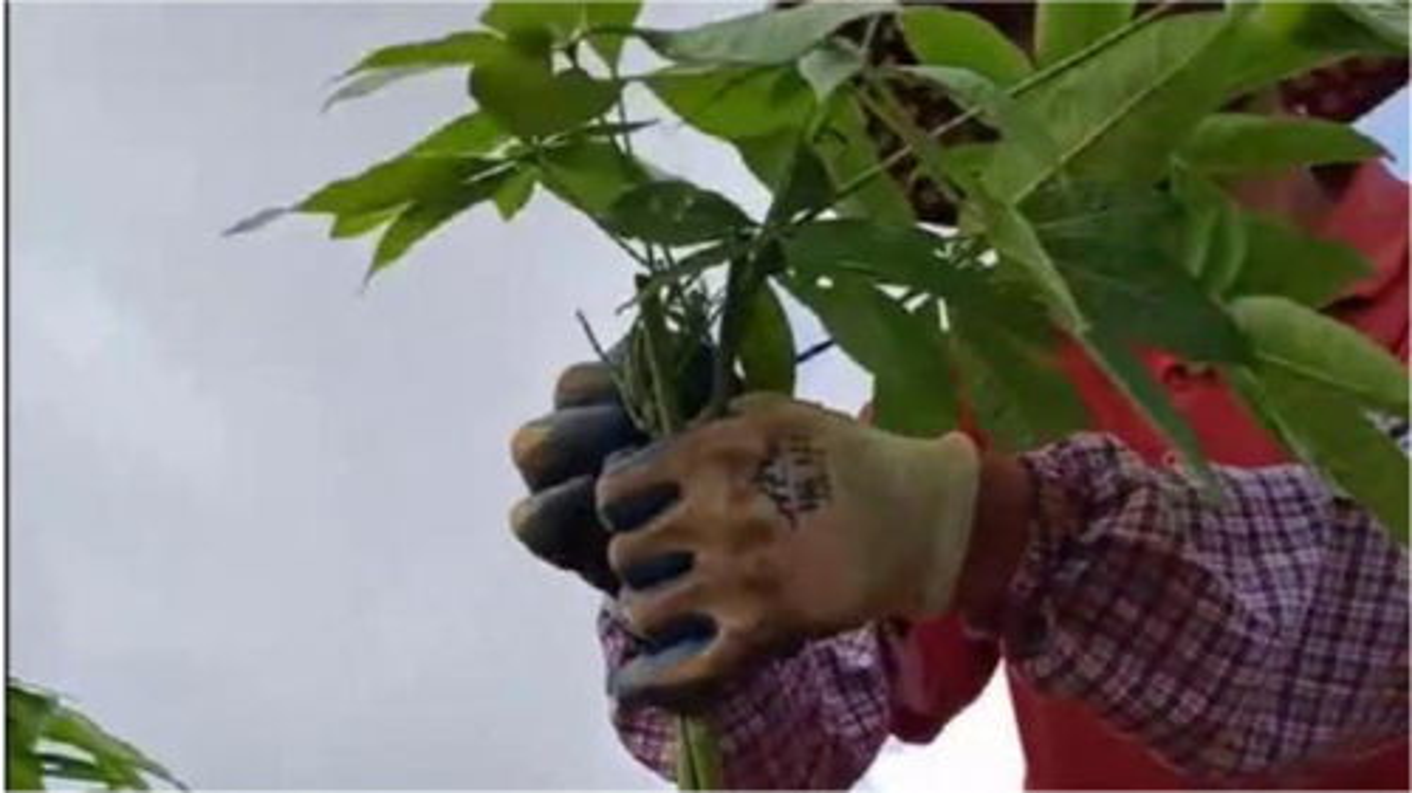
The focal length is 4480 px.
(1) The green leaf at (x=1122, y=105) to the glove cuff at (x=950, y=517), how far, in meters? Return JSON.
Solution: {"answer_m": 0.301}
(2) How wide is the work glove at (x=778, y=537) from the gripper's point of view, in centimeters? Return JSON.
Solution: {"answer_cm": 11.0}
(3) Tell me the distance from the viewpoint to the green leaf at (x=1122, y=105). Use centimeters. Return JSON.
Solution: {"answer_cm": 190.0}
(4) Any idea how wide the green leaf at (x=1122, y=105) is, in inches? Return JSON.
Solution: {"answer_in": 2.2}
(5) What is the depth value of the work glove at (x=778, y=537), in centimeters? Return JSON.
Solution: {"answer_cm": 199.3}
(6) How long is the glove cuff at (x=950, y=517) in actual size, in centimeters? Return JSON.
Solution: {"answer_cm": 8.7}
